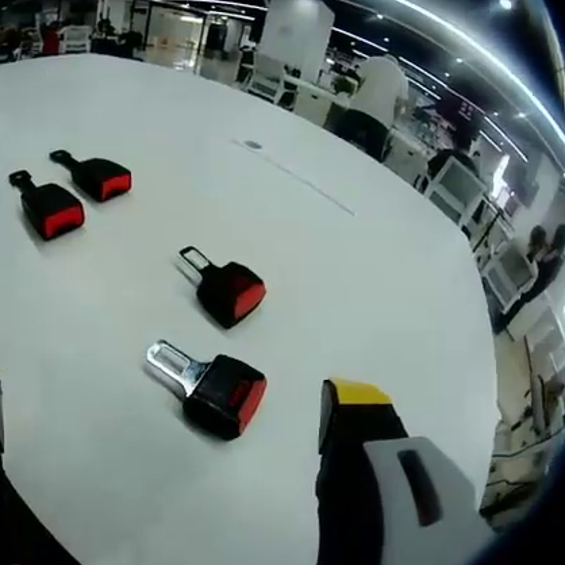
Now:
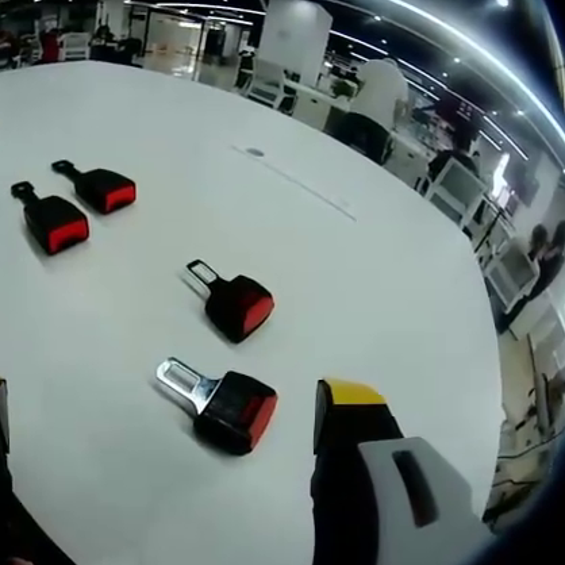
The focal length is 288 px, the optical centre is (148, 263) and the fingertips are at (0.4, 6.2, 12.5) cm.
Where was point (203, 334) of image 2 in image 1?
[194, 319]
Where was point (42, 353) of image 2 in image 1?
[37, 338]
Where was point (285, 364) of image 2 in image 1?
[279, 350]
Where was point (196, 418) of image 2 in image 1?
[185, 401]
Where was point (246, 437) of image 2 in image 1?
[235, 420]
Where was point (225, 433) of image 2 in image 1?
[214, 416]
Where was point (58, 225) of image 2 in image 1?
[54, 211]
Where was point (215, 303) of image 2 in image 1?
[206, 288]
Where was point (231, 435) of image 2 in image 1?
[220, 419]
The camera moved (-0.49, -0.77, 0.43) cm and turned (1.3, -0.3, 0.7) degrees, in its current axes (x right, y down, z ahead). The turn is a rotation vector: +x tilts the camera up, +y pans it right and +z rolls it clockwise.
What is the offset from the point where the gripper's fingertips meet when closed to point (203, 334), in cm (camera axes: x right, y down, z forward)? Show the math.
In image 1: (194, 319)
Lens distortion: small
Without the rotation = (194, 319) rotated by (-1.3, 0.3, -0.7) degrees = (196, 325)
Parallax in y = 325 - 334 = -9 px, too small to triangulate
Estimated depth: about 25.4 cm
Right of the camera: about 5.0 cm
Down from the camera: about 6.5 cm
From the fingertips = (right, down, depth) - fingertips = (5.0, 6.5, 25.4) - (0.4, 6.2, 12.5) = (4.6, 0.3, 12.9) cm
Between the fingers? no
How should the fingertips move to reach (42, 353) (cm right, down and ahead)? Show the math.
In image 1: (37, 338)
Lens distortion: too large to triangulate
Estimated depth: about 21.8 cm
Right of the camera: about -8.8 cm
Down from the camera: about 7.4 cm
From the fingertips = (right, down, depth) - fingertips = (-8.8, 7.4, 21.8) - (0.4, 6.2, 12.5) = (-9.2, 1.2, 9.3) cm
Between the fingers? no
